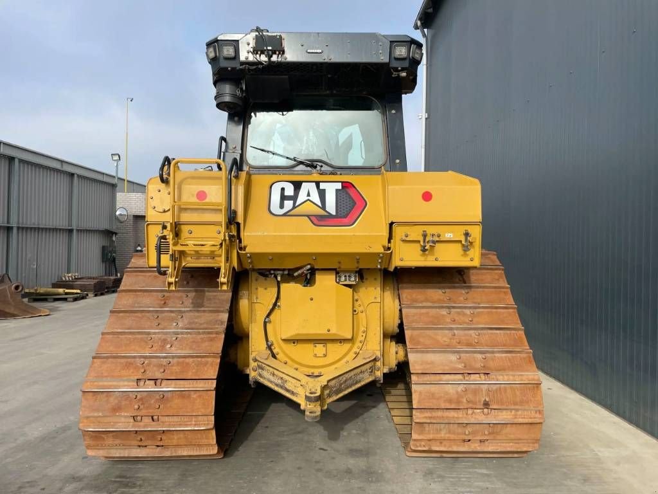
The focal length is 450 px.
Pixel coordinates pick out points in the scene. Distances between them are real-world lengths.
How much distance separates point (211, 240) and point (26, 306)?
9.92 metres

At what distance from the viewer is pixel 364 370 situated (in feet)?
11.4

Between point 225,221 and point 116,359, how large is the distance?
1233mm

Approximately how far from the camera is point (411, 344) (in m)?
3.21

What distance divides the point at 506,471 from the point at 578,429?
1340 millimetres

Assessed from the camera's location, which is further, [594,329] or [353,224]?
[594,329]

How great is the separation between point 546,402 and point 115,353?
4.20m

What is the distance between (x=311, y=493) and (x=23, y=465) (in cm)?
218

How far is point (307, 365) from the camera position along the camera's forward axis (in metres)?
3.56

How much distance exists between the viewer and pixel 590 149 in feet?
16.1

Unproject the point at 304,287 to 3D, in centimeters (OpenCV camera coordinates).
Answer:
(-19, 32, 350)

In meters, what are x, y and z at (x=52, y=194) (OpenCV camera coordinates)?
(-9.02, -1.71, 14.60)

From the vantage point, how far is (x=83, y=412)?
9.76ft

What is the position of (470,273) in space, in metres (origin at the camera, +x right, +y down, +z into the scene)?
(1.16, 0.22, 3.69)

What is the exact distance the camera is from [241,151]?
13.3 ft

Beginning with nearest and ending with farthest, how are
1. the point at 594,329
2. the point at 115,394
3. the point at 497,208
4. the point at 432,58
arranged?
the point at 115,394 < the point at 594,329 < the point at 497,208 < the point at 432,58

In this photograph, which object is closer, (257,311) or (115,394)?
(115,394)

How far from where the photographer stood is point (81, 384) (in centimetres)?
531

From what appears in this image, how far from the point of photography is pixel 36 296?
500 inches

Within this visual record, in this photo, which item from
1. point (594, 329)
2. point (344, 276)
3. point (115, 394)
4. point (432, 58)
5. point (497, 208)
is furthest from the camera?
point (432, 58)

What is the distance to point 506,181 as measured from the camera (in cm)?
698

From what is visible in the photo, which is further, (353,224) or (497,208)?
(497,208)

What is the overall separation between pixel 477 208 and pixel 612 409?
2.88m
